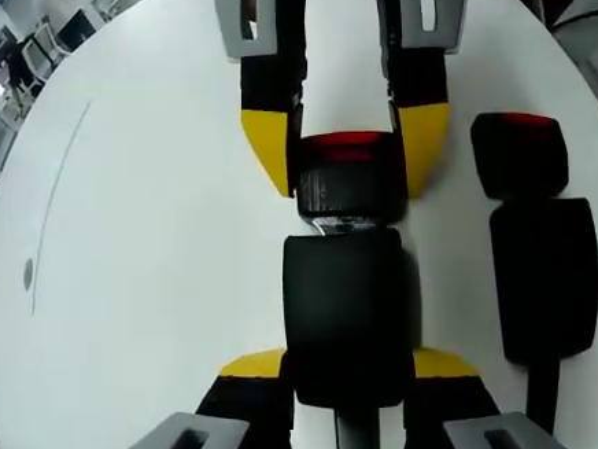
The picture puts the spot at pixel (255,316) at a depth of 15 cm.
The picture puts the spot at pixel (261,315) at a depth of 15 cm.
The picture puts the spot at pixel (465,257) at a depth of 13 cm.
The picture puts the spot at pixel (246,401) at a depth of 8 cm.
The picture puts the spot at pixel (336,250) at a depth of 11 cm.
